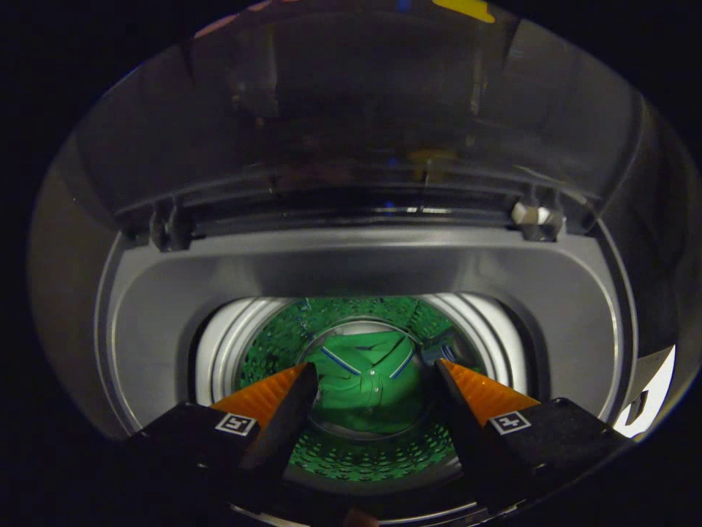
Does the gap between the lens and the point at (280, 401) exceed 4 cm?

Yes.

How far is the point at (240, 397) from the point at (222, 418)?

3.1 cm.

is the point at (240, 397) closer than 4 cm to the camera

No.

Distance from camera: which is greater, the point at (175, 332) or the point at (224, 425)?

The point at (175, 332).

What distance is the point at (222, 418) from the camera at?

6.6 cm.

